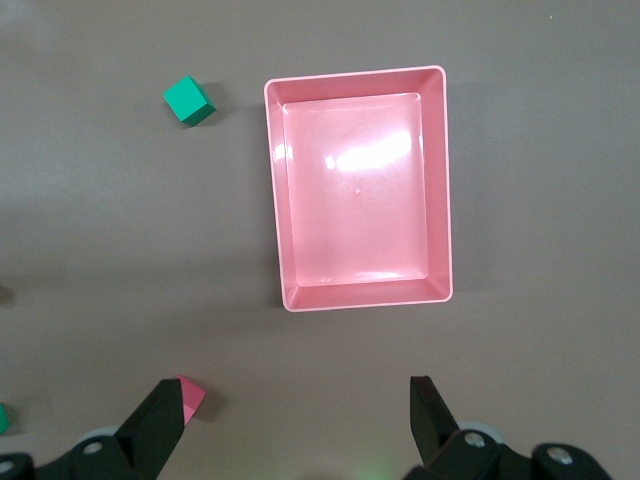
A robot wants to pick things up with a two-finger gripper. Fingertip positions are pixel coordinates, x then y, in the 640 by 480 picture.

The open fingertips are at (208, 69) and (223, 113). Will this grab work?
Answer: No

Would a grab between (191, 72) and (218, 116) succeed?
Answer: Yes

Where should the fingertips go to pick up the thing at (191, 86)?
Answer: [[180, 75], [205, 129]]

